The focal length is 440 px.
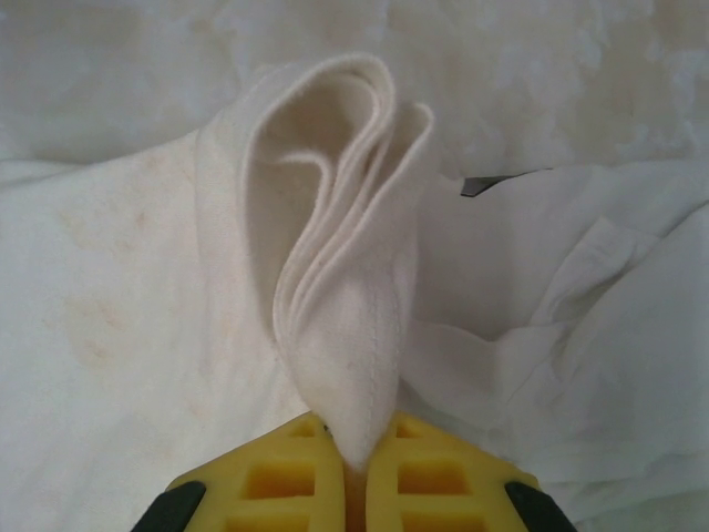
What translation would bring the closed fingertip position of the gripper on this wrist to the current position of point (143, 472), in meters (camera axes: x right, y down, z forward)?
(-0.062, 0.023, 0.032)

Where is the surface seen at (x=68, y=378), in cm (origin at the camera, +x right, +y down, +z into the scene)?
(-9.1, 3.4, 13.8)

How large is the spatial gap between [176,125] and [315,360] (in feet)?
0.501

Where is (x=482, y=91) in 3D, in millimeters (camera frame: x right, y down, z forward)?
(63, -88, 212)

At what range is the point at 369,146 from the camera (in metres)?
0.063

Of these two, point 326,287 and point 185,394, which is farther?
point 185,394

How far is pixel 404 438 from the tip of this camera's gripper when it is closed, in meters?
0.019

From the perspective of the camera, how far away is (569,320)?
0.228 m

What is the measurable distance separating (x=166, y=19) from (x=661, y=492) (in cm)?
35.1

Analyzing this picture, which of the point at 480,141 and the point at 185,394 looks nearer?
the point at 185,394

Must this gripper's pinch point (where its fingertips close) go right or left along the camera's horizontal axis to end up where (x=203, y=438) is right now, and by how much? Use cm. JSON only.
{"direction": "left", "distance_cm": 4.2}

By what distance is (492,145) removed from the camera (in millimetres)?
214

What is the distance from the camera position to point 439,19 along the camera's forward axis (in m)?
0.206

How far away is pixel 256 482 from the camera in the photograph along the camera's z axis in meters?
0.069

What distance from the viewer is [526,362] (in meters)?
0.223

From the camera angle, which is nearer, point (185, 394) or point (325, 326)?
point (325, 326)

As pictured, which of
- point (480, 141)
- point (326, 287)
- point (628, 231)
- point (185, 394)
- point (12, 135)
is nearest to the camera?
point (326, 287)

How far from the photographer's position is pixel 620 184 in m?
0.231

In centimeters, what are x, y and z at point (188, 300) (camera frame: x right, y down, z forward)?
(-4.7, 0.9, 12.4)

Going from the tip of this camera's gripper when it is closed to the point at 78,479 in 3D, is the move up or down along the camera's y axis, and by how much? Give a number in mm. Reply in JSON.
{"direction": "down", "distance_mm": 29}

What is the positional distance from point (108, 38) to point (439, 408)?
215mm

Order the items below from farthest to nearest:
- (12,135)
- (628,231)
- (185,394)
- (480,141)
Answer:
1. (628,231)
2. (480,141)
3. (12,135)
4. (185,394)

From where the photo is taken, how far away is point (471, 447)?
0.074 meters

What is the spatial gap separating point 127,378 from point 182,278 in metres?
0.037

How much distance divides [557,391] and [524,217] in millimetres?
94

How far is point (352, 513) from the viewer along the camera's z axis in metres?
0.073

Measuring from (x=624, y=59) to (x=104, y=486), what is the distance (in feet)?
0.975
